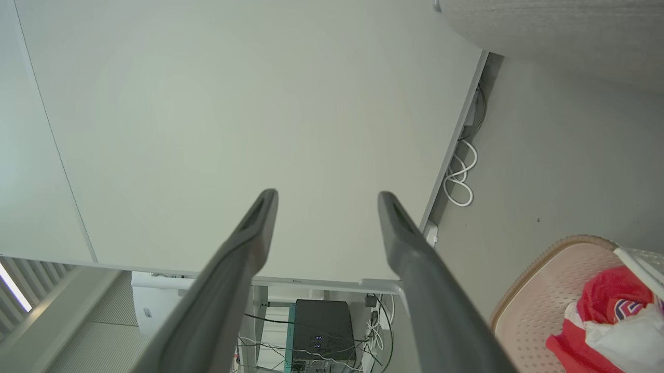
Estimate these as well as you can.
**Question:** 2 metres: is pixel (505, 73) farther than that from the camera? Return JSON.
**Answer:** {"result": false}

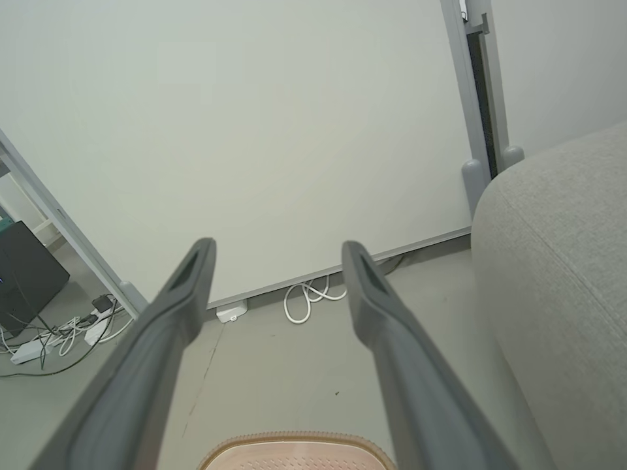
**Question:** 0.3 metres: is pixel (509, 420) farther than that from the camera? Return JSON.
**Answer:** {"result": true}

